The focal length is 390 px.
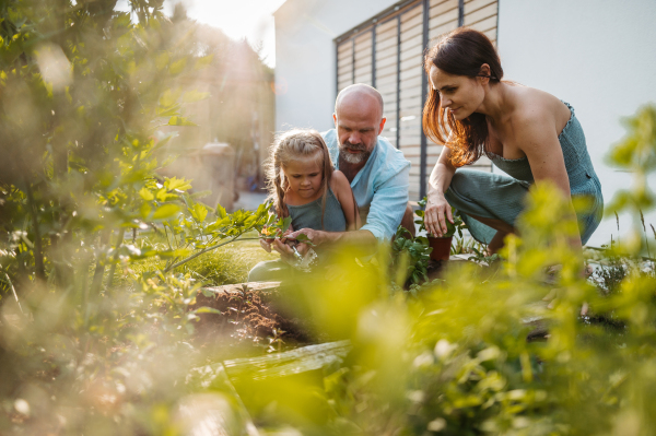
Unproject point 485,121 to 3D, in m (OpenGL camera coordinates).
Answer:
(1.02, 0.62, -2.49)

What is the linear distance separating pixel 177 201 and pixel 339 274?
857 mm

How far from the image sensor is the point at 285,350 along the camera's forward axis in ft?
3.99

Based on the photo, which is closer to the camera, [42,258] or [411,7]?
[42,258]

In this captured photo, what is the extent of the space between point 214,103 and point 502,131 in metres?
11.5

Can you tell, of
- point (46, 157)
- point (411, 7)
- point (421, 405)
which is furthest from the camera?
point (411, 7)

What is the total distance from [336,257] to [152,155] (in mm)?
1412

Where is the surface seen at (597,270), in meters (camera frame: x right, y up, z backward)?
(1.66, -0.32, -2.38)

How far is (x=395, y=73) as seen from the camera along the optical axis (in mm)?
6113

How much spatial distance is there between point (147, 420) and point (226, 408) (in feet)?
0.52

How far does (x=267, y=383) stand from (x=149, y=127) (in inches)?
25.5

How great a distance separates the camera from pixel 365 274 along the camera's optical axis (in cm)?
154

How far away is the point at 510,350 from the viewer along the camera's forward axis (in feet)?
1.81

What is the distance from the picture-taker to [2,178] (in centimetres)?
85

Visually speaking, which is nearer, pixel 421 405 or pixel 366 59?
pixel 421 405

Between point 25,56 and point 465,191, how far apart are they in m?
2.52

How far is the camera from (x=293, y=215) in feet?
8.50

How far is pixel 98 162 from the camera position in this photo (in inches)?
34.8

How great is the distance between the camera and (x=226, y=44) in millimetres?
12766

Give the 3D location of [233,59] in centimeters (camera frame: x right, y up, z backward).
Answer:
(-329, 551, -1341)

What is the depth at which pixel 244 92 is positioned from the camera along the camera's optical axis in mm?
12695

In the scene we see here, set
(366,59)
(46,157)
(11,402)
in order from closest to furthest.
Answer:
(11,402)
(46,157)
(366,59)

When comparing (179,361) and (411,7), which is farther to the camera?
(411,7)
